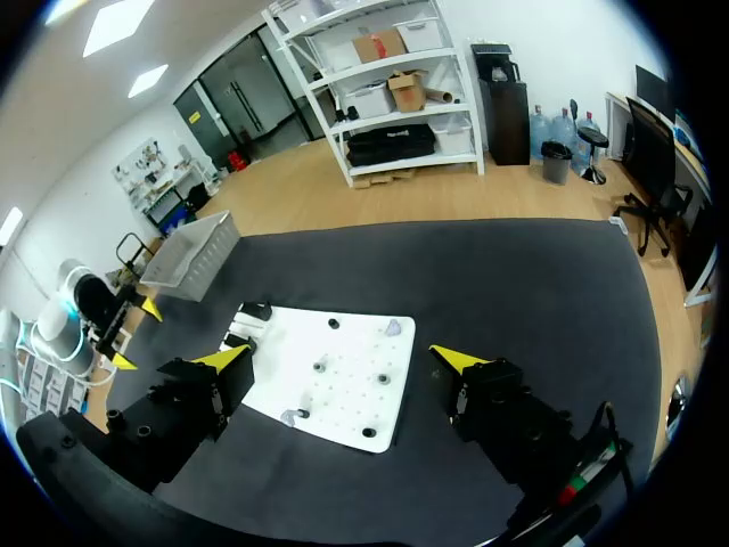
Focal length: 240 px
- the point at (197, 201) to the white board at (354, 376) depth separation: 3305 mm
